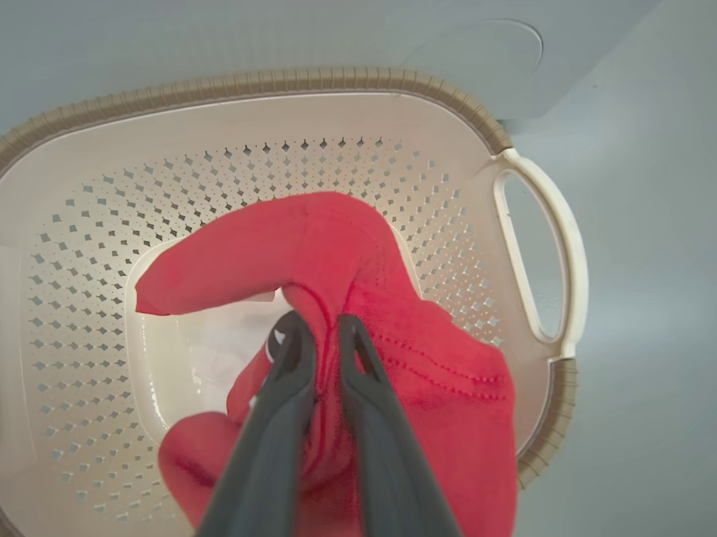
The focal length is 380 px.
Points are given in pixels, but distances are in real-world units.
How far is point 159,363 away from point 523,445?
0.812ft

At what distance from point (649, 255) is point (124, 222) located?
1.485 feet

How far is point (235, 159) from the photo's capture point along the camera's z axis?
236 mm

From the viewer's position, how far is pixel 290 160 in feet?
0.817

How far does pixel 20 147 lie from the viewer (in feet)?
0.547

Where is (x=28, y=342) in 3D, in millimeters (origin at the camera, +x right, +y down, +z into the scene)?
(-177, 40, 187)

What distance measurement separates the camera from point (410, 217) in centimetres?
28.6

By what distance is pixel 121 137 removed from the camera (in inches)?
7.44

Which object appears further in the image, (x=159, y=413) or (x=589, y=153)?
(x=589, y=153)

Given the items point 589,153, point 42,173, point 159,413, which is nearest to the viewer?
point 42,173

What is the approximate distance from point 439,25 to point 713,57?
452 millimetres

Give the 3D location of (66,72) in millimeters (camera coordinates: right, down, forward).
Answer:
(-170, -115, 203)

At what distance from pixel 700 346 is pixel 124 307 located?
497 mm

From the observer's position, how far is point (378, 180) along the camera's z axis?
27.6cm

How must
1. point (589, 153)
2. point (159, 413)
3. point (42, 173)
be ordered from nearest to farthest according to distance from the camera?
1. point (42, 173)
2. point (159, 413)
3. point (589, 153)

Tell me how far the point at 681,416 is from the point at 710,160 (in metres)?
0.273

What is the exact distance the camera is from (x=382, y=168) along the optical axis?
261 millimetres

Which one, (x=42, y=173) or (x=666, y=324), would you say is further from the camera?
(x=666, y=324)

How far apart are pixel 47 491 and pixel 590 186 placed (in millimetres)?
466

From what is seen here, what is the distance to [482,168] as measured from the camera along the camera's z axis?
0.680 ft

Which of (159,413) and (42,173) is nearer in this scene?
(42,173)

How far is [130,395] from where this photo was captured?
260mm

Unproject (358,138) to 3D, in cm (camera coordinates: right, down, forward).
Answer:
(0.0, -8.1, 23.8)
